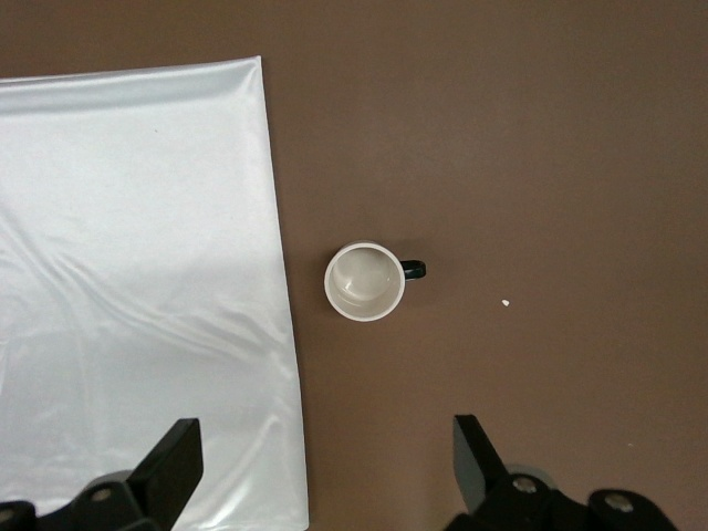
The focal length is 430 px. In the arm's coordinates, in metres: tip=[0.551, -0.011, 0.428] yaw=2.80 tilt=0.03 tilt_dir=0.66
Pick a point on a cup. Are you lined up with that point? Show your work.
Cup: at (365, 276)
Going straight down, the gripper lands at: (351, 266)
Error right in the image ≈ 0.020 m
Error up in the image ≈ -0.013 m
Image right, in the arm's axes = (cos(yaw), sin(yaw)) = (cos(2.80), sin(2.80)) = (-0.942, 0.335)
Image up, in the arm's axes = (-sin(yaw), cos(yaw)) = (-0.335, -0.942)
Move = error right * image right + error up * image up = 0.020 * (-0.942, 0.335) + (-0.013) * (-0.335, -0.942) = (-0.014, 0.019) m
Target = tip + move = (0.551, -0.011) + (-0.014, 0.019) = (0.537, 0.008) m
Length of the move = sqrt((-0.014)^2 + 0.019^2) = 0.024 m
Lined up (within 0.02 m)? 0.024 >= 0.02, so no
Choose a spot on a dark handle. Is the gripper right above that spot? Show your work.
Dark handle: at (414, 268)
Going straight down, the gripper lands at: (351, 266)
Error right in the image ≈ 0.081 m
Error up in the image ≈ 0.003 m
Image right, in the arm's axes = (cos(yaw), sin(yaw)) = (cos(2.80), sin(2.80)) = (-0.942, 0.335)
Image up, in the arm's axes = (-sin(yaw), cos(yaw)) = (-0.335, -0.942)
Move = error right * image right + error up * image up = 0.081 * (-0.942, 0.335) + 0.003 * (-0.335, -0.942) = (-0.077, 0.024) m
Target = tip + move = (0.551, -0.011) + (-0.077, 0.024) = (0.474, 0.013) m
Length of the move = sqrt((-0.077)^2 + 0.024^2) = 0.081 m
Lined up (within 0.02 m)? 0.081 >= 0.02, so no
